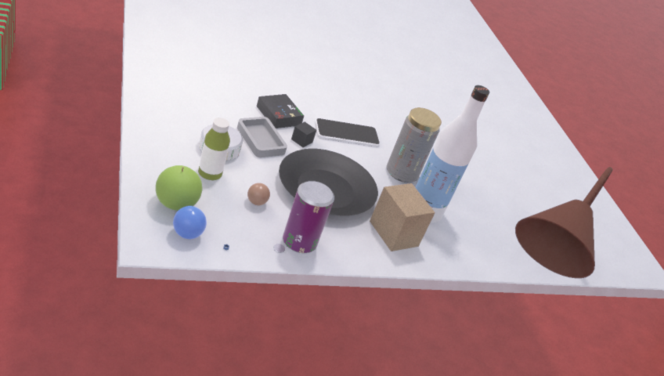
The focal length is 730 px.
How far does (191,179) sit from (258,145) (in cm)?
27.6

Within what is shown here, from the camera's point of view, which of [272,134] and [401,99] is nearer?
[272,134]

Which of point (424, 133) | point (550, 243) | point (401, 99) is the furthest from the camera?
point (401, 99)

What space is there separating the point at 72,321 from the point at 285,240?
0.904m

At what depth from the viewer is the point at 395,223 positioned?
1.360 metres

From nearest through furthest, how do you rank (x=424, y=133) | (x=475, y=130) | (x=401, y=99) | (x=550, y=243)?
(x=550, y=243) < (x=475, y=130) < (x=424, y=133) < (x=401, y=99)

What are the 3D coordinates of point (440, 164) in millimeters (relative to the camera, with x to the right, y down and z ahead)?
(209, -45, 1404)

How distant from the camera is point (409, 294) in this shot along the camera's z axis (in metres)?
2.363

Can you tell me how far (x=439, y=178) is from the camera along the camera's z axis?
55.87 inches

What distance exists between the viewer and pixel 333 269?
4.274ft

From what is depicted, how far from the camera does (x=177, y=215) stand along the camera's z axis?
1.236 meters

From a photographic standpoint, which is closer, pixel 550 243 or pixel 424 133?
pixel 550 243

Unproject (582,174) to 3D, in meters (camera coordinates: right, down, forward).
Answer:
(0.624, -0.034, 1.809)

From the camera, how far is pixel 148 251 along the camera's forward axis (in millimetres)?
1214

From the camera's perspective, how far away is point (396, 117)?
5.814 feet

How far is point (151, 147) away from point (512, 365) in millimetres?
1380

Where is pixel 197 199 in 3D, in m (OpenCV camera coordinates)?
(-0.238, 0.020, 1.291)

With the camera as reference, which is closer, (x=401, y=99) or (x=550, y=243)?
(x=550, y=243)

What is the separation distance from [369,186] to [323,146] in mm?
163

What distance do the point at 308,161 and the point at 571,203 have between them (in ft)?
1.858

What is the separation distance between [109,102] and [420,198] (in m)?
1.695

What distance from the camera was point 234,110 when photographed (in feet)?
5.260

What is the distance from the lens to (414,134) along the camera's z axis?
1.491 metres
